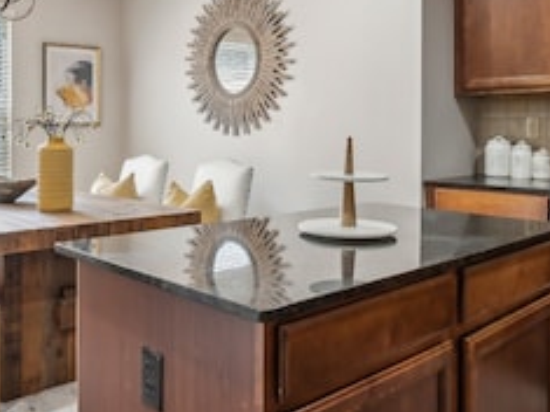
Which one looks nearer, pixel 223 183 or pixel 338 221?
pixel 338 221

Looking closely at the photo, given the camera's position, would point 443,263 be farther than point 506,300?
No

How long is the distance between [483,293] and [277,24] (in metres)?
2.89

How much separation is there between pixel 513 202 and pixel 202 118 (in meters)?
2.39

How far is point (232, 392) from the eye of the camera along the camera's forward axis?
1195 millimetres

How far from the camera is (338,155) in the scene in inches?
155

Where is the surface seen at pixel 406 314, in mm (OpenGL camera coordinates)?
(272, -223, -1442)

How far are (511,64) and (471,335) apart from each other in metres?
2.29

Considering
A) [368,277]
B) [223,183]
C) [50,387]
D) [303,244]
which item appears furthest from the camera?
[223,183]

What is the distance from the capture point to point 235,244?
165cm

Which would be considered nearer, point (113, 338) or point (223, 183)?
point (113, 338)

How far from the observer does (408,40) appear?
11.6 ft

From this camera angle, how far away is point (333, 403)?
127 cm

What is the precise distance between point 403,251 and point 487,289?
0.27 meters

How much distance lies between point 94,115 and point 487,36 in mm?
3216

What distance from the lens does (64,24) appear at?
5.00m

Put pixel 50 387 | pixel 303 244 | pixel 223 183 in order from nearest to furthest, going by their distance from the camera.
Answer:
pixel 303 244
pixel 50 387
pixel 223 183

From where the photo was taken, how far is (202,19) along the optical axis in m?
4.70

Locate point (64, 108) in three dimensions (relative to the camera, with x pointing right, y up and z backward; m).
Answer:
(-1.75, 0.81, -5.05)

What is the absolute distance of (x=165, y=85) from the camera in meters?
5.10

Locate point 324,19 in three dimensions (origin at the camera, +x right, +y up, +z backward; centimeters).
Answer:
(29, 117, -391)

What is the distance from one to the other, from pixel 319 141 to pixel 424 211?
1812 mm

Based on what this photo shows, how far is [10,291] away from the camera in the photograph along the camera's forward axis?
2753 mm
